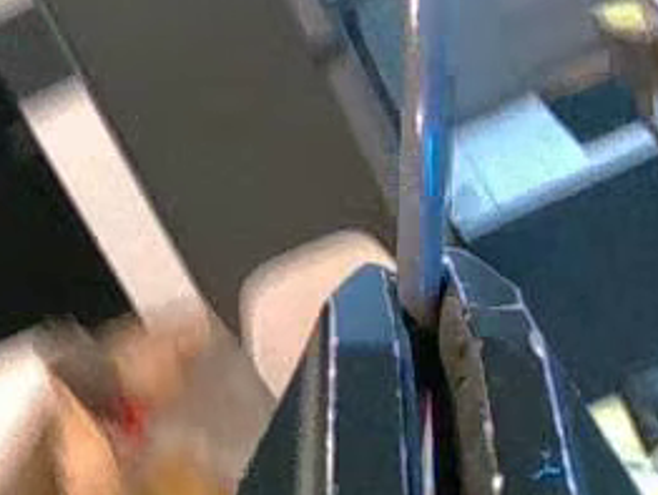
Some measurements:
the point at (342, 425) camera depth (inches) = 3.2
the point at (418, 370) camera range (inches) = 3.7
the point at (450, 423) depth (inches) = 3.4
straight-line distance the point at (548, 481) to the point at (362, 345) (inches) = 0.9
the point at (548, 481) distance from viewpoint (inches) = 3.0
the point at (395, 448) to the point at (418, 370) straight line (inches) = 0.6
the point at (292, 408) distance from viewpoint (inches) = 3.4
the point at (395, 448) distance from lens (inches) = 3.1
